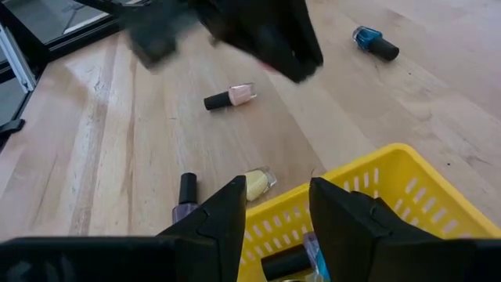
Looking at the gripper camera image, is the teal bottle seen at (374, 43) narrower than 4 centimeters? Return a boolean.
True

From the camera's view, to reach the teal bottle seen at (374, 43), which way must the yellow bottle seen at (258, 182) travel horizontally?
right

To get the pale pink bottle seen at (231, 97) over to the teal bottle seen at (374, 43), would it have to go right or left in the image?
right

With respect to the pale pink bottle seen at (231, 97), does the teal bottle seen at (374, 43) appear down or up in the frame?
up

